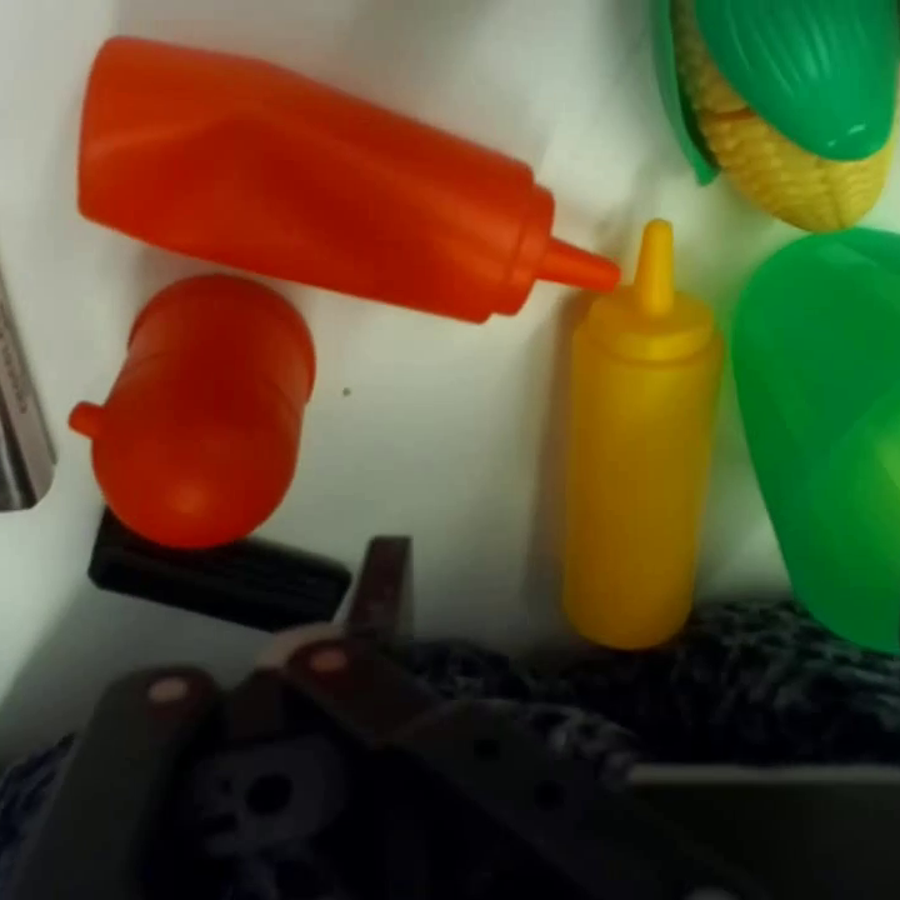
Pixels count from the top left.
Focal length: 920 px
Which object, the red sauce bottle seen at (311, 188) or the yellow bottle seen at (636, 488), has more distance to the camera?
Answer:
The yellow bottle.
